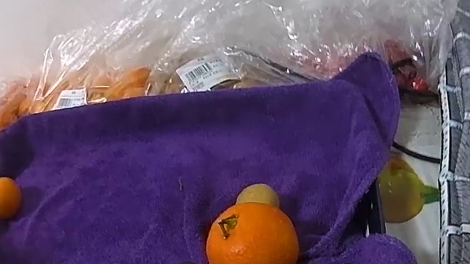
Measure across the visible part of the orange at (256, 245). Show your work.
Real size: about 4.1 cm
Endpoints: (206, 252), (297, 241)
Size in the image = sqrt((297 - 206)^2 + (252 - 241)^2) = 92 px
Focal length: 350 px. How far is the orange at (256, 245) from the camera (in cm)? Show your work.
Distance from the camera = focal length * real size / size in the image = 350 * 4.1 / 92 = 15.6 cm
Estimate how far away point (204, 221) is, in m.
0.200
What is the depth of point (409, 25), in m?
0.232
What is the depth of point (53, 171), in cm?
27.4
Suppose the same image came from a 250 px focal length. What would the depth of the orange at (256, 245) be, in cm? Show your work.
Distance from the camera = focal length * real size / size in the image = 250 * 4.1 / 92 = 11.1 cm
